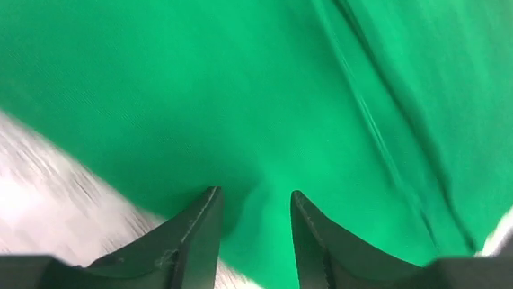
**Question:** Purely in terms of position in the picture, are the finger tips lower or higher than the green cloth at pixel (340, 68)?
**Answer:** The finger tips are lower in the picture.

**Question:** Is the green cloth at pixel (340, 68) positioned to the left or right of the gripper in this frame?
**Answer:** The answer is right.

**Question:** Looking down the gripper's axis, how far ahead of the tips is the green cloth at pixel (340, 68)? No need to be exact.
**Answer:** Estimated 6 cm.

